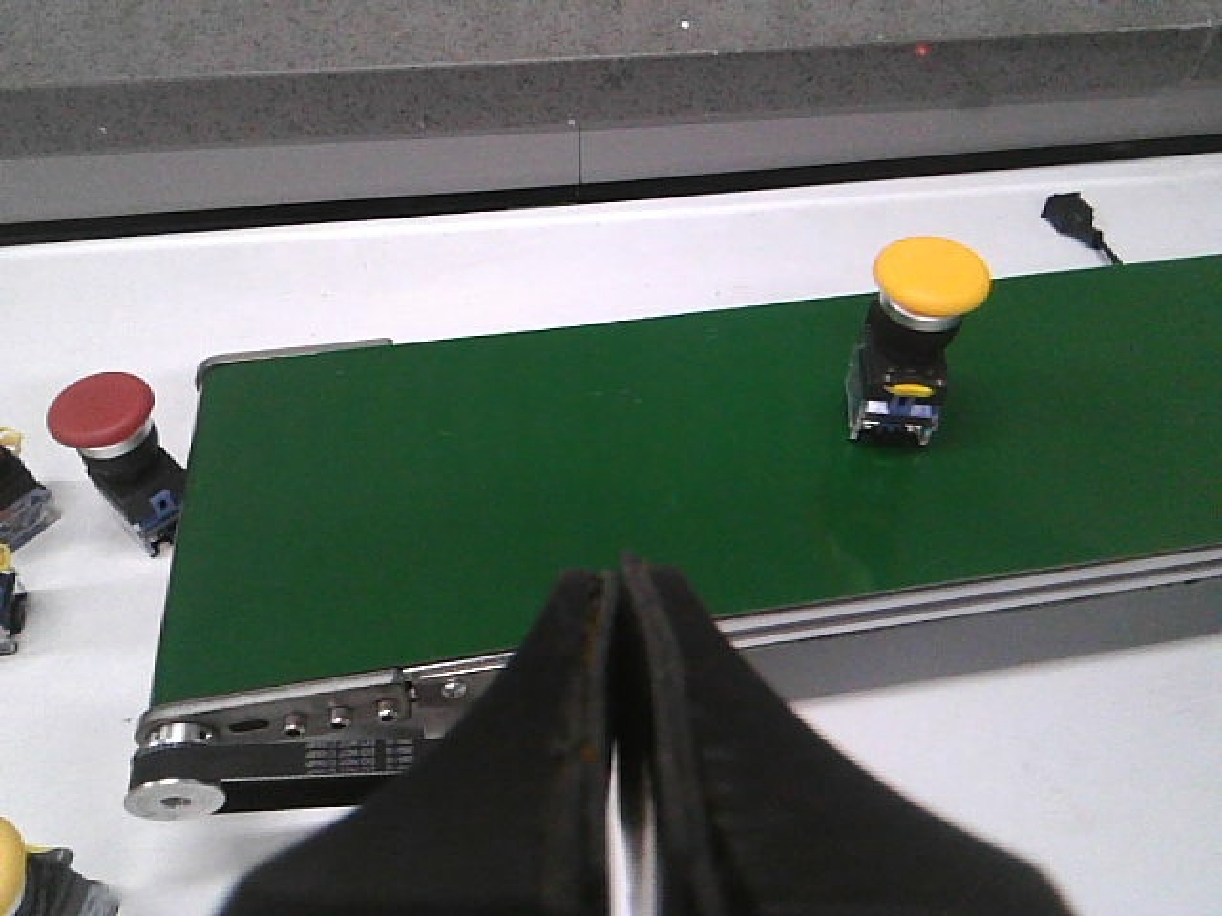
If you reflected this image in a mirror held along its bottom edge, would the reflection show the red button at pixel column 104, row 409 to the right or left of the yellow button at pixel column 930, row 275?
Left
Sliding the red button at pixel column 104, row 409 toward the yellow button at pixel column 930, row 275? Push it right or left, as the camera sees it?
Right
